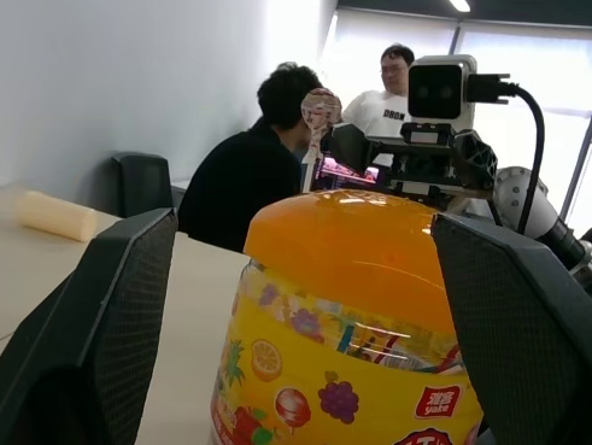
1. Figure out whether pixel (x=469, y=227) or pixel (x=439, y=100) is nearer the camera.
pixel (x=469, y=227)
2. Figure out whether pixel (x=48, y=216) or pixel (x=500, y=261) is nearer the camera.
pixel (x=500, y=261)
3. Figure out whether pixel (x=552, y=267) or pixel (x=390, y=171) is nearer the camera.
pixel (x=552, y=267)
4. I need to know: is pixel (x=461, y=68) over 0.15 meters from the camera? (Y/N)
Y.
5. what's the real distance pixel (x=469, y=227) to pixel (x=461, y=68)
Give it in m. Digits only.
0.277
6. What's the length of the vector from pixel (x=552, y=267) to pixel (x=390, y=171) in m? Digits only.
0.248
